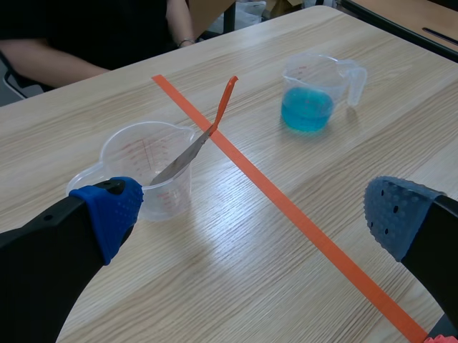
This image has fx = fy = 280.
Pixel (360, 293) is 0.00m above the table.
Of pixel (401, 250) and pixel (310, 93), pixel (401, 250) is higher.
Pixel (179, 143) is 0.07m above the table.
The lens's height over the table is 0.30m.
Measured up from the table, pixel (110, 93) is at 0.00m.
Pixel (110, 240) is 0.21m above the table.
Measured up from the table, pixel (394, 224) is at 0.22m.
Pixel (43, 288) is 0.22m above the table.
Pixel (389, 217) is 0.22m above the table.
